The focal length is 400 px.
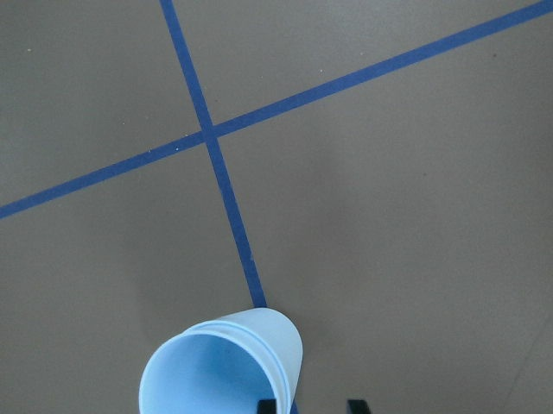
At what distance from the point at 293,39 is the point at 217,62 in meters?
0.06

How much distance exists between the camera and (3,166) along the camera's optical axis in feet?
1.13

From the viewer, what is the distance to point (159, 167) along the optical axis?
1.051ft

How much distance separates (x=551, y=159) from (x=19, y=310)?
1.398ft

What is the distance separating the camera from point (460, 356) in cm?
27.5

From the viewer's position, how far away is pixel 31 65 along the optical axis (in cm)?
34.7

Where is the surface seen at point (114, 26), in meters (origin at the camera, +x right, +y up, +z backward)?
(-0.137, 0.152, -0.335)

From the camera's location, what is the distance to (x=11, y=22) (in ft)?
1.16

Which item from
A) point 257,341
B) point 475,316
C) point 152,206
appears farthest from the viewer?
point 152,206

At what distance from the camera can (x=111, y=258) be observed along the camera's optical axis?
322mm

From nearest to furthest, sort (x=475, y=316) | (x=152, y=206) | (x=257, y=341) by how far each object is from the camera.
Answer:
(x=257, y=341) → (x=475, y=316) → (x=152, y=206)

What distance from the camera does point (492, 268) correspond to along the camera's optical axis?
0.901 feet

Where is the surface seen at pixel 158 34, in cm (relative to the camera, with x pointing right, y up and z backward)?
(-9.7, 14.1, -32.8)

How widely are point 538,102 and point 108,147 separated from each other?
1.072ft

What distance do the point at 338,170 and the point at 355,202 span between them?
2.7 centimetres

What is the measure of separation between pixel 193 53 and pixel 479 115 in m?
0.22

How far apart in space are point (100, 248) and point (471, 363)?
291 mm

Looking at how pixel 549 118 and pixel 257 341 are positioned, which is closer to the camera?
pixel 257 341

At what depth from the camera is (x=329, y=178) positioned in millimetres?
297

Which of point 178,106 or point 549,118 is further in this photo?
point 178,106

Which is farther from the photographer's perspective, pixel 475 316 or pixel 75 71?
pixel 75 71

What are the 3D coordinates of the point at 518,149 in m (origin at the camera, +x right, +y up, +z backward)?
(0.168, 0.039, -0.277)

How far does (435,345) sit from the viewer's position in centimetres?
27.8
